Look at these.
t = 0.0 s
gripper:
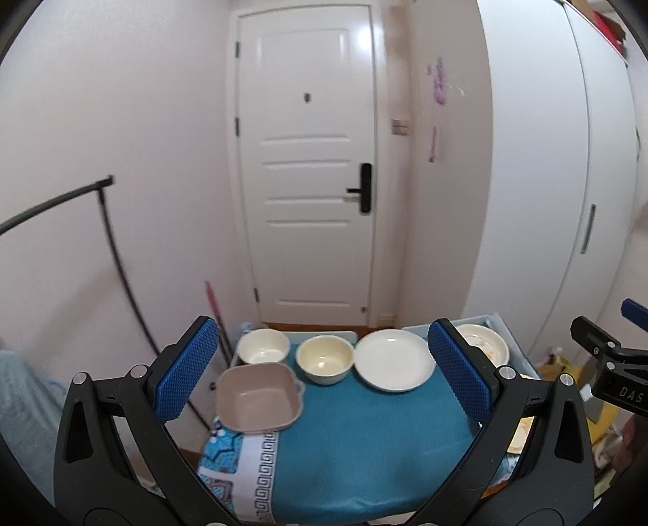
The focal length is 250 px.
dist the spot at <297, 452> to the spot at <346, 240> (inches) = 44
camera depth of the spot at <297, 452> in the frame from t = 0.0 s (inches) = 12
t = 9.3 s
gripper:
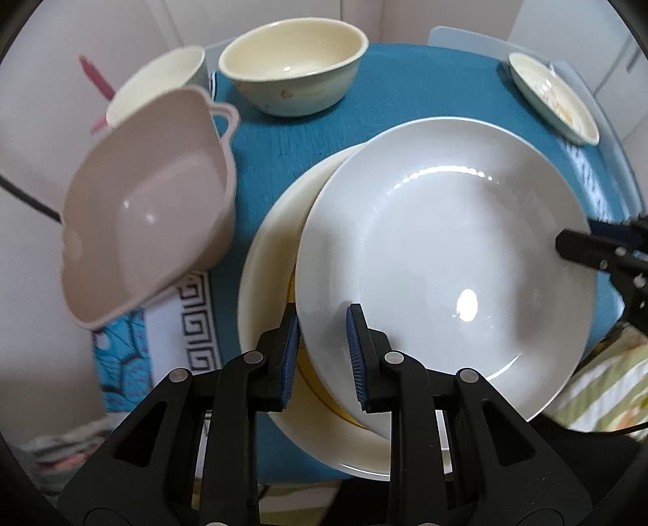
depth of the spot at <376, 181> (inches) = 5
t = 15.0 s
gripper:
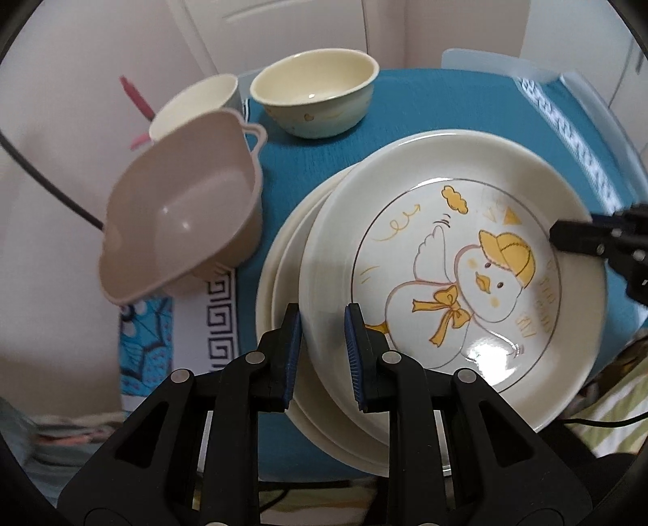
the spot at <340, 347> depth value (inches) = 5
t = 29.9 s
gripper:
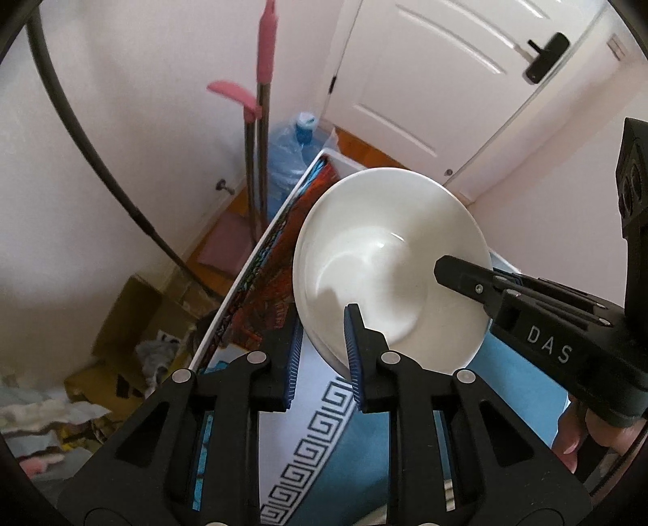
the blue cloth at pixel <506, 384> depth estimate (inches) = 7
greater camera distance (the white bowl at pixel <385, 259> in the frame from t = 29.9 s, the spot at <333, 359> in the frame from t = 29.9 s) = white bowl at pixel <385, 259> in the frame from t = 29.9 s
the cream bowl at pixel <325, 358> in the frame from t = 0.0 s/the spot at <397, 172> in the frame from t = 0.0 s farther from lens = spot at <397, 172> in the frame from t = 0.0 s
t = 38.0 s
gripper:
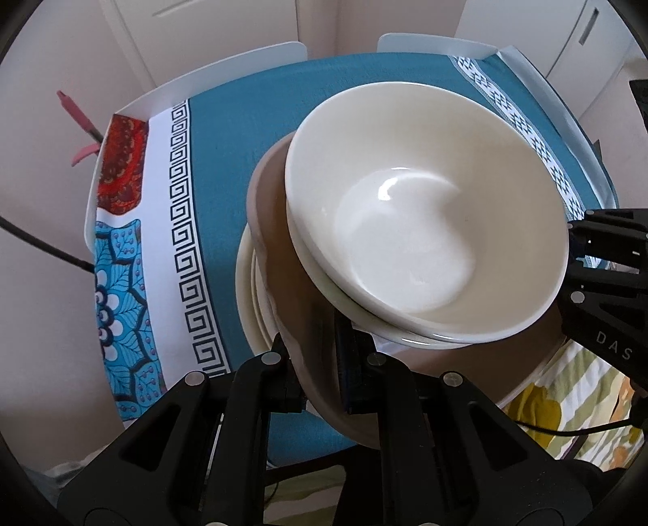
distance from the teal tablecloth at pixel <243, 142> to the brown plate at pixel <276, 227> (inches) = 6
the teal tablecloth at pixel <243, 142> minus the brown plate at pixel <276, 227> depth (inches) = 4
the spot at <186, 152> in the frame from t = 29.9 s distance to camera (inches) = 22
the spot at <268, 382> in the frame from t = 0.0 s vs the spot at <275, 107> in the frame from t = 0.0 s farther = spot at <275, 107> in the frame from t = 0.0 s
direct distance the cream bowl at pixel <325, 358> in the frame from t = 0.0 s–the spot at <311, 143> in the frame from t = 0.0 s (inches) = 41
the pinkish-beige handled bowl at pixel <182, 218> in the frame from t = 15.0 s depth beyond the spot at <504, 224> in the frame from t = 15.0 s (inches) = 3
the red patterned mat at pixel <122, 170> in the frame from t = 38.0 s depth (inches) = 8
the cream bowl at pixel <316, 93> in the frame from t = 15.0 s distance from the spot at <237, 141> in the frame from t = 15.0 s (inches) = 5
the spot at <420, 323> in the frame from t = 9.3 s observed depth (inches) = 5
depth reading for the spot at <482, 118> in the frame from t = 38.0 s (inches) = 4
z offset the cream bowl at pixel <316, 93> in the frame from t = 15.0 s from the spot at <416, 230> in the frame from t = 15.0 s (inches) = 4
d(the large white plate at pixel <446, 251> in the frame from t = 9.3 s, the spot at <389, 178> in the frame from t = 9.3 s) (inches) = 2
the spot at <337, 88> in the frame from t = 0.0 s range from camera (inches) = 41
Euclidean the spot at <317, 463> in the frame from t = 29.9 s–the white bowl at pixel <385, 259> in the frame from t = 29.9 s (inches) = 6
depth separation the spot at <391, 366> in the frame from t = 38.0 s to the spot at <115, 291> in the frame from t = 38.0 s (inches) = 4
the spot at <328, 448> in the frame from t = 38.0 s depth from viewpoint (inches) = 5
